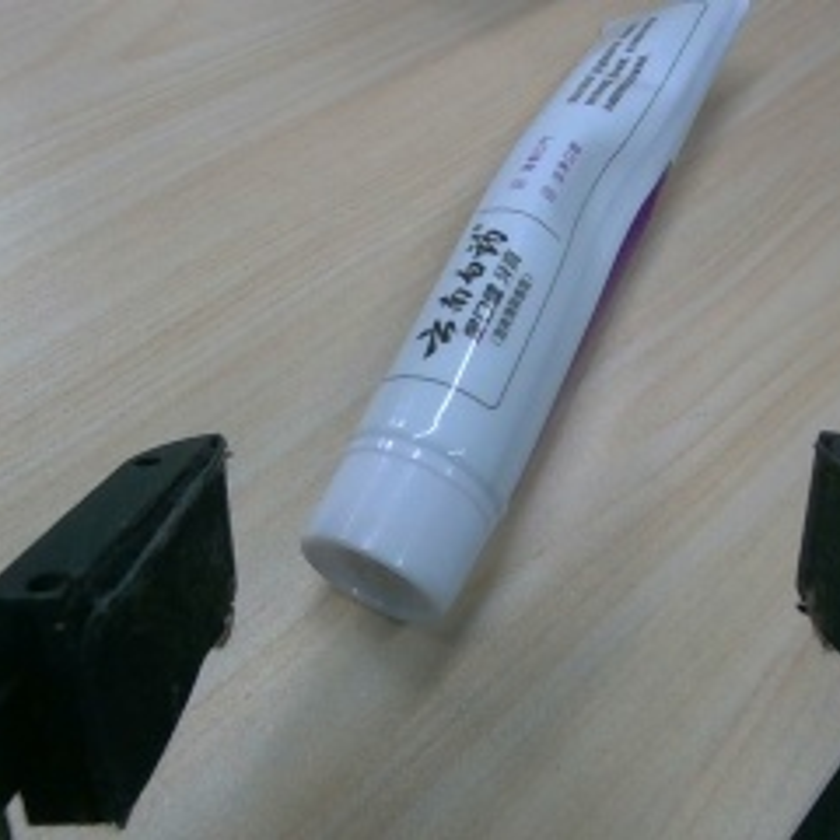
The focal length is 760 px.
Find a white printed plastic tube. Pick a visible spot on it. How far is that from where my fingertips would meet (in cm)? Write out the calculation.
Where the fingertips would meet: at (523, 471), depth ≈ 11.4 cm
White printed plastic tube: at (428, 470), depth ≈ 11.9 cm
Forward = object depth - fingertip depth = 11.9 - 11.4 = 0.5 cm
Right of the fingertips ≈ -1.4 cm
Down from the fingertips ≈ 0.0 cm
Total distance = √(forward² + right² + down²) = √(0.5² + (-1.4)² + 0.0²) = 1.5 cm
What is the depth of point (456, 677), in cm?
13.0
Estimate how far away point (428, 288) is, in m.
0.176
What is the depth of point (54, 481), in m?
0.143
